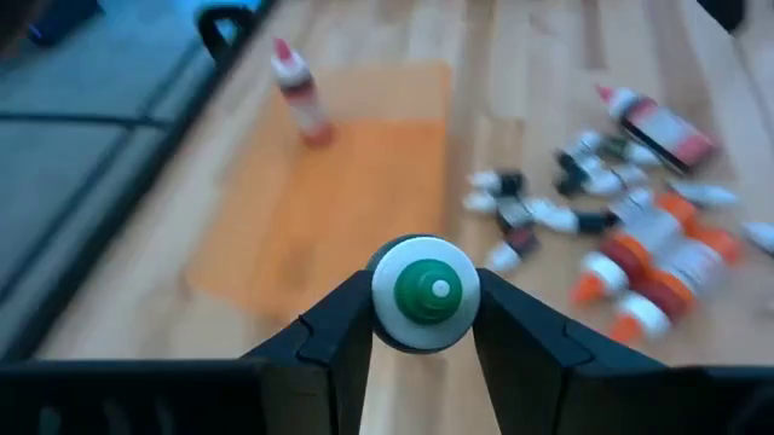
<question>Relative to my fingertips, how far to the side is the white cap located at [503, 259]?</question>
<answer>Right: 80 millimetres.</answer>
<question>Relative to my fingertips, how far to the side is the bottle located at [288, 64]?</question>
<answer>Left: 106 millimetres.</answer>
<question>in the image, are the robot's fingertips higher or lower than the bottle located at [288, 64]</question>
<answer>Lower.</answer>
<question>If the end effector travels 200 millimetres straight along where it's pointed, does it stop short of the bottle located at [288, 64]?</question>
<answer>Yes.</answer>
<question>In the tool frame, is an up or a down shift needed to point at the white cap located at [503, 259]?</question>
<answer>Down.</answer>
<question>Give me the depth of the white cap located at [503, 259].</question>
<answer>310 millimetres.</answer>
